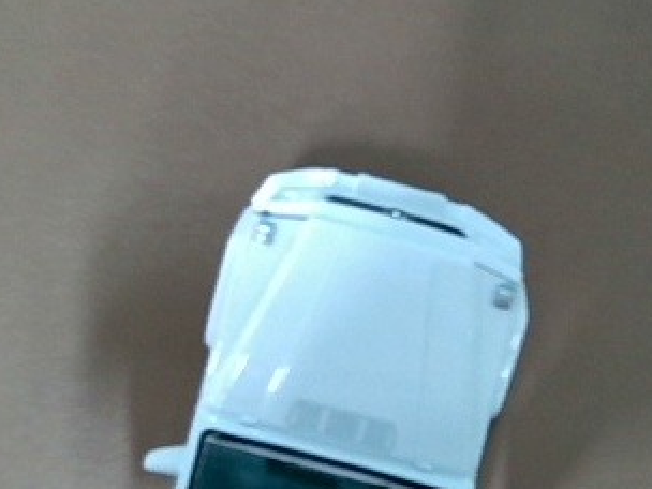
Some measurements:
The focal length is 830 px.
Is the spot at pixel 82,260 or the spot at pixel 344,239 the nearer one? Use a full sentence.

Checking the spot at pixel 82,260 against the spot at pixel 344,239, the one with less depth is the spot at pixel 344,239.

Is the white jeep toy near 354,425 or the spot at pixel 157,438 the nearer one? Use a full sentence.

Checking the white jeep toy near 354,425 against the spot at pixel 157,438, the one with less depth is the white jeep toy near 354,425.

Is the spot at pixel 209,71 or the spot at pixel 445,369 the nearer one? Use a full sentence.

Checking the spot at pixel 209,71 against the spot at pixel 445,369, the one with less depth is the spot at pixel 445,369.

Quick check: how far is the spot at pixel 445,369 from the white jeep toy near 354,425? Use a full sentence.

Going straight from the spot at pixel 445,369 to the white jeep toy near 354,425 covers 1.6 centimeters.

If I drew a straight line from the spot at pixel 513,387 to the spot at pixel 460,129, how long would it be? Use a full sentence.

The vector from the spot at pixel 513,387 to the spot at pixel 460,129 has a length of 5.1 centimeters.

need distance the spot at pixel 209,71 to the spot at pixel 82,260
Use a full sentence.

The straight-line distance between the spot at pixel 209,71 and the spot at pixel 82,260 is 4.4 centimeters.

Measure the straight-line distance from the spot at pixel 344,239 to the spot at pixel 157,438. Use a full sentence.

A straight line from the spot at pixel 344,239 to the spot at pixel 157,438 would be 7.0 centimeters long.

